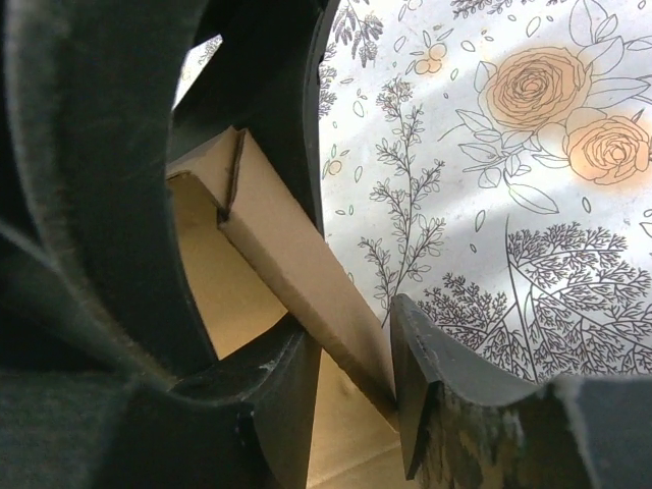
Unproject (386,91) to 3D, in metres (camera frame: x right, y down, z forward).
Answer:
(0.030, -0.074, 0.211)

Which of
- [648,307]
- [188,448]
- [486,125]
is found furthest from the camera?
[486,125]

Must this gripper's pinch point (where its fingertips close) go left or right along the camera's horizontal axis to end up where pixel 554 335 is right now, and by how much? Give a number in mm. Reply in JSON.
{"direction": "right", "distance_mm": 66}

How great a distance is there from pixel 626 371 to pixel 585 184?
0.212 feet

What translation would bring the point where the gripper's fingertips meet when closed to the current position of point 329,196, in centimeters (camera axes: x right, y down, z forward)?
(-0.8, -4.3, 6.0)

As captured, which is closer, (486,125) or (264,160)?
(264,160)

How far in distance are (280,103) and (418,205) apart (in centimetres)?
7.9

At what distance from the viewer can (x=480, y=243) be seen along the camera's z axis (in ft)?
0.54

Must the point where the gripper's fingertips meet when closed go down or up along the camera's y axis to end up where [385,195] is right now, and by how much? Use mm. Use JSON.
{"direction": "up", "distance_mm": 42}

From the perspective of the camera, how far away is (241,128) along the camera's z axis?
137 mm

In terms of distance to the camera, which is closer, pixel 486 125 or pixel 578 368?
pixel 578 368

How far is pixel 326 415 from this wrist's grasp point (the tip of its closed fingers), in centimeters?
5.0

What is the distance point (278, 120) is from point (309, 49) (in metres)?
0.02

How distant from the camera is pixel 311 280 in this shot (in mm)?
119

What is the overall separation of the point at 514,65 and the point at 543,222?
72 mm

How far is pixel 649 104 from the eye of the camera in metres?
0.15

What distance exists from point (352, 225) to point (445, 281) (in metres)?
0.05

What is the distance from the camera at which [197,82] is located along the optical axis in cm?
13.6

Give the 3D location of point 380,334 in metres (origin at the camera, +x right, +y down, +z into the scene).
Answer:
(0.021, 0.034, 0.165)

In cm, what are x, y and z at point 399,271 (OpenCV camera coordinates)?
(3.0, 1.1, 17.8)

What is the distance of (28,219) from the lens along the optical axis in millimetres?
54

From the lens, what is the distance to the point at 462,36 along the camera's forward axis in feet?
0.65

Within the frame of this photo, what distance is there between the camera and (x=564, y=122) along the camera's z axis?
0.16 meters

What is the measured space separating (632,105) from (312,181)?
11.9cm

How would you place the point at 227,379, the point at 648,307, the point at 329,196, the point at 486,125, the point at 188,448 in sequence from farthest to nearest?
1. the point at 329,196
2. the point at 486,125
3. the point at 648,307
4. the point at 227,379
5. the point at 188,448

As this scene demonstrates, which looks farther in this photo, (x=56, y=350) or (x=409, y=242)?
(x=409, y=242)

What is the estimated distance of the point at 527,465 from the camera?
0.126 ft
